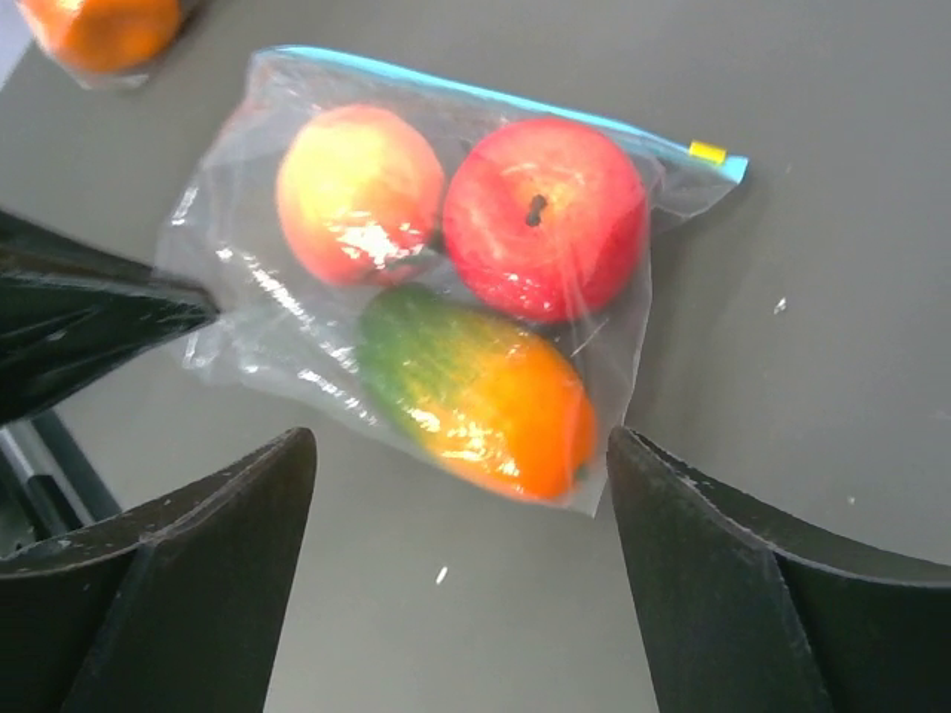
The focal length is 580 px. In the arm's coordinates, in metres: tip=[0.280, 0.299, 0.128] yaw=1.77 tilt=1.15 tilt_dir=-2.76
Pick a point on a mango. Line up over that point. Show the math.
Mango: pixel (476, 389)
Going straight down, the gripper lands at: (516, 455)
Offset right in the image ≈ -0.014 m
Offset up in the image ≈ 0.023 m
Image right, in the arm's axes = (cos(yaw), sin(yaw)) = (cos(1.77), sin(1.77)) = (-0.198, 0.980)
Image up, in the arm's axes = (-sin(yaw), cos(yaw)) = (-0.980, -0.198)
Move = offset right × image right + offset up × image up = -0.014 × (-0.198, 0.980) + 0.023 × (-0.980, -0.198) = (-0.020, -0.018) m
Goal = tip + move = (0.280, 0.299) + (-0.020, -0.018) = (0.260, 0.281) m
Distance to move = √((-0.020)² + (-0.018)²) = 0.027 m
Lined up to begin with (within 0.02 m)? 0.027 ≥ 0.02, so no
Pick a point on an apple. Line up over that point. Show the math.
Apple: pixel (544, 217)
Going straight down, the gripper lands at: (516, 455)
Offset right in the image ≈ 0.013 m
Offset up in the image ≈ 0.081 m
Image right, in the arm's axes = (cos(yaw), sin(yaw)) = (cos(1.77), sin(1.77)) = (-0.198, 0.980)
Image up, in the arm's axes = (-sin(yaw), cos(yaw)) = (-0.980, -0.198)
Move = offset right × image right + offset up × image up = 0.013 × (-0.198, 0.980) + 0.081 × (-0.980, -0.198) = (-0.082, -0.003) m
Goal = tip + move = (0.280, 0.299) + (-0.082, -0.003) = (0.198, 0.296) m
Distance to move = √((-0.082)² + (-0.003)²) = 0.082 m
Lined up to begin with (within 0.02 m)? 0.082 ≥ 0.02, so no
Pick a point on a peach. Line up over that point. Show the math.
Peach: pixel (360, 192)
Going straight down, the gripper lands at: (516, 455)
Offset right in the image ≈ -0.056 m
Offset up in the image ≈ 0.099 m
Image right, in the arm's axes = (cos(yaw), sin(yaw)) = (cos(1.77), sin(1.77)) = (-0.198, 0.980)
Image up, in the arm's axes = (-sin(yaw), cos(yaw)) = (-0.980, -0.198)
Move = offset right × image right + offset up × image up = -0.056 × (-0.198, 0.980) + 0.099 × (-0.980, -0.198) = (-0.086, -0.074) m
Goal = tip + move = (0.280, 0.299) + (-0.086, -0.074) = (0.194, 0.225) m
Distance to move = √((-0.086)² + (-0.074)²) = 0.113 m
Lined up to begin with (within 0.02 m)? 0.113 ≥ 0.02, so no
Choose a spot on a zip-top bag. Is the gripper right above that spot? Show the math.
Zip-top bag: pixel (431, 277)
Going straight down, the gripper lands at: (516, 455)
Offset right in the image ≈ -0.036 m
Offset up in the image ≈ 0.070 m
Image right, in the arm's axes = (cos(yaw), sin(yaw)) = (cos(1.77), sin(1.77)) = (-0.198, 0.980)
Image up, in the arm's axes = (-sin(yaw), cos(yaw)) = (-0.980, -0.198)
Move = offset right × image right + offset up × image up = -0.036 × (-0.198, 0.980) + 0.070 × (-0.980, -0.198) = (-0.061, -0.049) m
Goal = tip + move = (0.280, 0.299) + (-0.061, -0.049) = (0.219, 0.250) m
Distance to move = √((-0.061)² + (-0.049)²) = 0.078 m
Lined up (within 0.02 m)? 0.078 ≥ 0.02, so no
